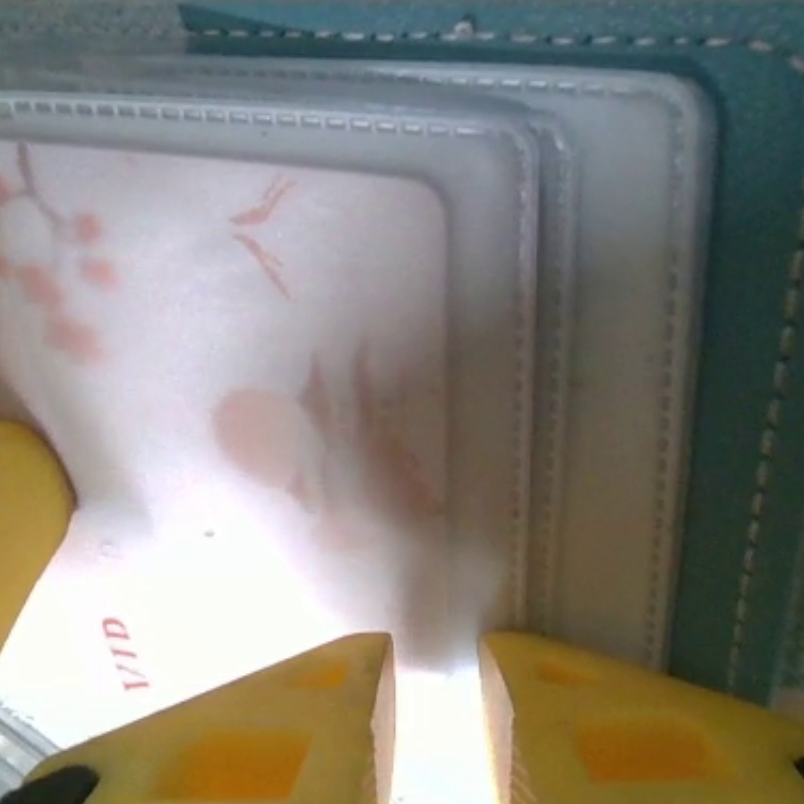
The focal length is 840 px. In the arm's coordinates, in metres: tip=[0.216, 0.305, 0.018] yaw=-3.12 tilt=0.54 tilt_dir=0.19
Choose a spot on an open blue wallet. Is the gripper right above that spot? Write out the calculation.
Open blue wallet: at (779, 266)
Spot straight below the gripper: (448, 663)
Gap right in the picture ≈ 0.025 m
Gap up in the picture ≈ 0.052 m
Picture right, in the arm's axes = (cos(yaw), sin(yaw)) = (cos(-3.12), sin(-3.12)) = (-1.000, -0.022)
Picture up, in the arm's axes = (-sin(yaw), cos(yaw)) = (0.022, -1.000)
Move = gap right × picture right + gap up × picture up = 0.025 × (-1.000, -0.022) + 0.052 × (0.022, -1.000) = (-0.024, -0.053) m
Goal = tip + move = (0.216, 0.305) + (-0.024, -0.053) = (0.192, 0.252) m
Distance to move = √((-0.024)² + (-0.053)²) = 0.058 m
Lined up (within 0.02 m)? 0.058 ≥ 0.02, so no
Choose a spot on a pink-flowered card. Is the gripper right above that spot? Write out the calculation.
Pink-flowered card: at (236, 396)
Spot straight below the gripper: (448, 663)
Gap right in the picture ≈ -0.020 m
Gap up in the picture ≈ 0.032 m
Picture right, in the arm's axes = (cos(yaw), sin(yaw)) = (cos(-3.12), sin(-3.12)) = (-1.000, -0.022)
Picture up, in the arm's axes = (-sin(yaw), cos(yaw)) = (0.022, -1.000)
Move = gap right × picture right + gap up × picture up = -0.020 × (-1.000, -0.022) + 0.032 × (0.022, -1.000) = (0.021, -0.032) m
Goal = tip + move = (0.216, 0.305) + (0.021, -0.032) = (0.237, 0.273) m
Distance to move = √(0.021² + (-0.032)²) = 0.038 m
Lined up (within 0.02 m)? 0.038 ≥ 0.02, so no
